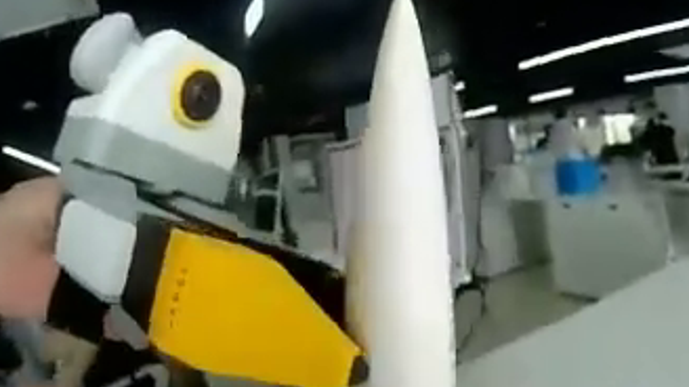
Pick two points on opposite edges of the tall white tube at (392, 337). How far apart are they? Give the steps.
Physical size ≈ 2.1 cm
Edges: (353, 337), (452, 337)
Size in pixels = 452 - 353 = 99 px
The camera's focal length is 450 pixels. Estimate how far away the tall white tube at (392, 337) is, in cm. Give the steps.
Depth = focal length · physical size / size in pixels = 450 · 2.1 / 99 = 9.5 cm
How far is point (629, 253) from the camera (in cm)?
248.4
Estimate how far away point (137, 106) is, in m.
0.140
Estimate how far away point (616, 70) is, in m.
4.883
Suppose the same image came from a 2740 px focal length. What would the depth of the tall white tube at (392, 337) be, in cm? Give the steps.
Depth = focal length · physical size / size in pixels = 2740 · 2.1 / 99 = 58.1 cm
